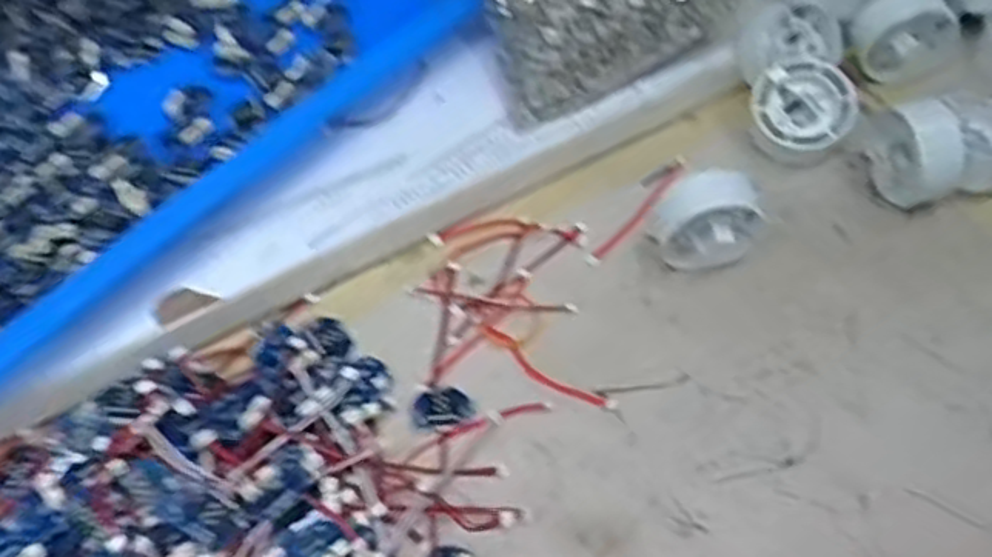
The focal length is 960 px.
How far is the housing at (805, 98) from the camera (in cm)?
51.5
